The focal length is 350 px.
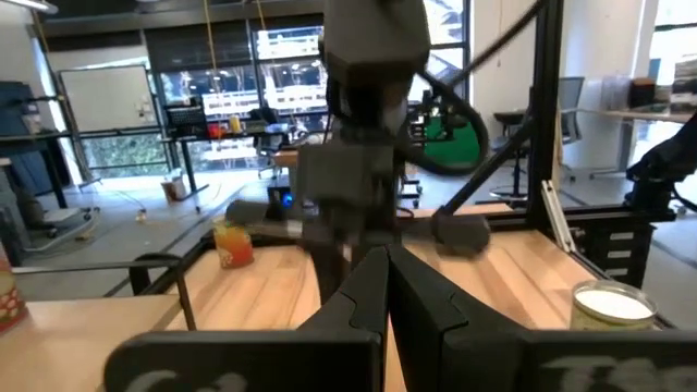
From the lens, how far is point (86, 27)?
13.837 feet

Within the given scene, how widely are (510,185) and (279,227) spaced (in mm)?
3731

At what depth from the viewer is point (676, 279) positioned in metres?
2.08

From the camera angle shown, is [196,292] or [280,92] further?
[280,92]

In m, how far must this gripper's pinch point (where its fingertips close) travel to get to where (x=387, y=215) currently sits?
0.12

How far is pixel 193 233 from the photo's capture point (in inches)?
124.24

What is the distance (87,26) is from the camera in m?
4.21

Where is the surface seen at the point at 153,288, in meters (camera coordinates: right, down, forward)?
(-0.343, 0.152, 0.604)

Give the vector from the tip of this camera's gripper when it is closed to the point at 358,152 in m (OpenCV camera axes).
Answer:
(-0.006, -0.046, 0.092)

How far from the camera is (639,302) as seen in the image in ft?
1.12

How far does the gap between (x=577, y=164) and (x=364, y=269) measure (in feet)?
15.25

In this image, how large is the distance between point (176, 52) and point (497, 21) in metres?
4.06

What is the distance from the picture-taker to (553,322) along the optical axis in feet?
1.52

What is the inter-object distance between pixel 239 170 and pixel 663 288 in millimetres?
3957

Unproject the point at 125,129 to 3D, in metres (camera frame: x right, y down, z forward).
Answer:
(-2.727, -0.854, 4.218)

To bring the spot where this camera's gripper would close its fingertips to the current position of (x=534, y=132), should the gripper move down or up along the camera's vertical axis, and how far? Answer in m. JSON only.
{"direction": "up", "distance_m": 0.154}

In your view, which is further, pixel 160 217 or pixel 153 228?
pixel 160 217

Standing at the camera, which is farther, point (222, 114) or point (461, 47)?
point (461, 47)

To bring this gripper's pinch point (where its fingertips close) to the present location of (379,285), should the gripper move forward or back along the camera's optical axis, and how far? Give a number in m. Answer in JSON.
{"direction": "back", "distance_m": 0.032}

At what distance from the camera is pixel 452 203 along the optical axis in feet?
2.46

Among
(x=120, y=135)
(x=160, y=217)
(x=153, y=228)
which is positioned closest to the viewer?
(x=153, y=228)

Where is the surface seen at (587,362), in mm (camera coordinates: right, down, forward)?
(24, 17, 36)

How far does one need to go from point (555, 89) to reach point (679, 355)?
0.77 metres

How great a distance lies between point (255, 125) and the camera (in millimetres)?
3922

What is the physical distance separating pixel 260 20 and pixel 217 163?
185.1 centimetres

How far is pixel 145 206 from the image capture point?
4093 millimetres

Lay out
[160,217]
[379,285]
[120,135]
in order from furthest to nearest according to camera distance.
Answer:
[120,135]
[160,217]
[379,285]
